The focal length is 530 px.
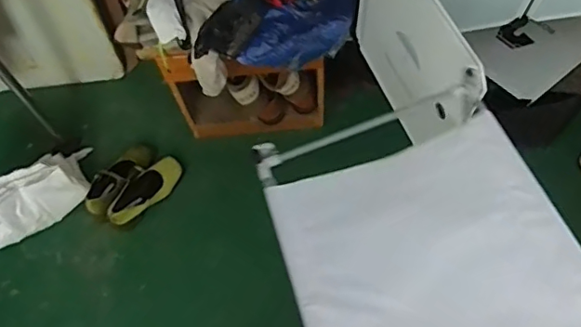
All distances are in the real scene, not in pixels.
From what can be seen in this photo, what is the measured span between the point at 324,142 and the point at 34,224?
1.207m

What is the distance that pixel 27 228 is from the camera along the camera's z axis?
5.133 ft

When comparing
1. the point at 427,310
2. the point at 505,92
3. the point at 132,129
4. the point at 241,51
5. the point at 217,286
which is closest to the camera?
the point at 427,310

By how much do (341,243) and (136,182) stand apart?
111.7 cm

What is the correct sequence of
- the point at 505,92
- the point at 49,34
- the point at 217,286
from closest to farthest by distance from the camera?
the point at 505,92 → the point at 217,286 → the point at 49,34

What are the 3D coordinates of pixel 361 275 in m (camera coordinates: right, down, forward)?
(0.075, 0.118, 0.567)

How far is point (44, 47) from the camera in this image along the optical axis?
1.658 metres

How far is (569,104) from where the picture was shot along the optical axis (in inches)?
55.60

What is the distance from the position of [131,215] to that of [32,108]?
1.694ft

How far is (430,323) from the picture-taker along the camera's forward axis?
1.755 ft

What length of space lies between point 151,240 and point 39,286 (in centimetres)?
30.5

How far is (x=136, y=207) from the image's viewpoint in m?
1.556

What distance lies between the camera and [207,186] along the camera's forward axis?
1546 millimetres

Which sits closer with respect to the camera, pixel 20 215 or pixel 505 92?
pixel 505 92

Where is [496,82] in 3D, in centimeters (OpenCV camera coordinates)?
(51.3, -20.2, 129.0)

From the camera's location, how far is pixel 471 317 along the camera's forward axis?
525 millimetres

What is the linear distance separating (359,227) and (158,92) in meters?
1.395

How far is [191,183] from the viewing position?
5.149 feet

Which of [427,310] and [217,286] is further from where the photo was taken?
[217,286]

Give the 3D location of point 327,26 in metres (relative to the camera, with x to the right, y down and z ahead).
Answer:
(0.077, -0.282, 1.078)

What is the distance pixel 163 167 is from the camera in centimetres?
162.2

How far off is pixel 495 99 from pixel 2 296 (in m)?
1.368

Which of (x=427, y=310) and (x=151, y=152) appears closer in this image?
(x=427, y=310)
